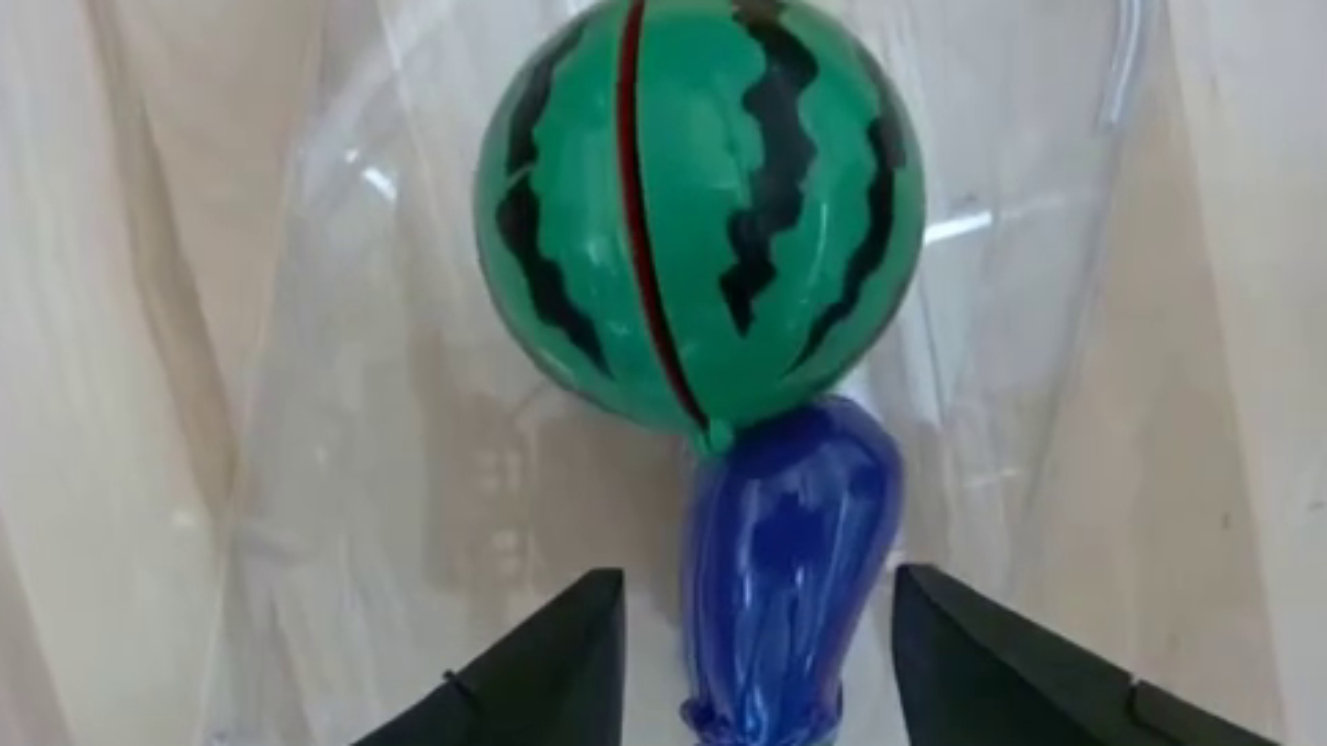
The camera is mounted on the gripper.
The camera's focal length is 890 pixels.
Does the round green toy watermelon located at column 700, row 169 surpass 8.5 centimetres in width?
no
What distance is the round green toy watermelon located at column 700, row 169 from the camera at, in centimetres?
The camera is 10.0 centimetres from the round green toy watermelon located at column 700, row 169.
